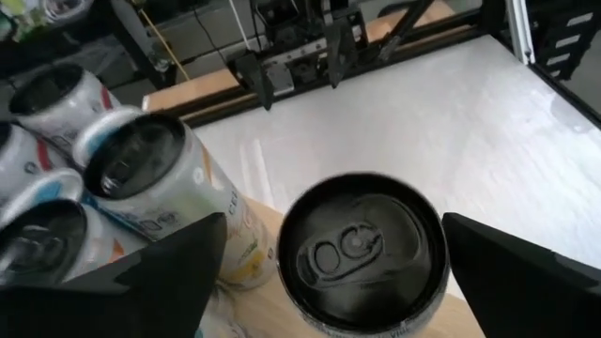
Operator: I'm trying to figure out if the can located at column 362, row 253 or the point at column 509, row 130 is closer to the camera. Which?
Robot: The can located at column 362, row 253.
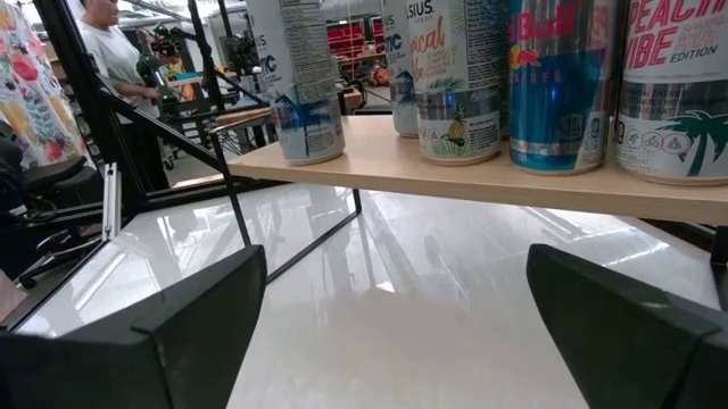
Operator: I'm trying to figure out if the palm tree located at column 702, row 127 or the point at column 145, row 219 is closer to the camera. Which?
Robot: The palm tree located at column 702, row 127.
